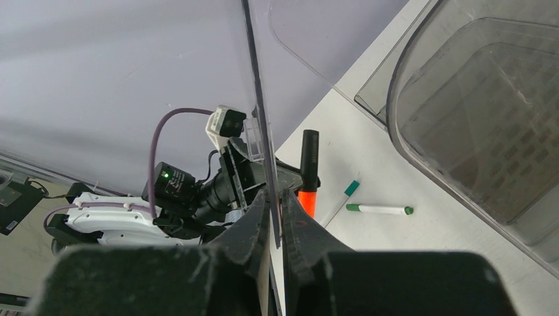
Operator: Is point (167,207) further away from the camera than point (233,76)?
Robot: no
Operator: If I'm looking through this camera, how far away is point (166,133), in inches?
Robot: Looks like 31.4 inches.
Operator: How far does point (223,244) lie from the point of view of this shot, in inches?
Robot: About 3.0 inches from the camera.
Operator: Identify whichever of point (370,149) and point (353,274) lies farther from the camera.
Robot: Point (370,149) is further.
Operator: Tell me the distance between the camera and point (345,189). [inches]
Robot: Its depth is about 21.6 inches.
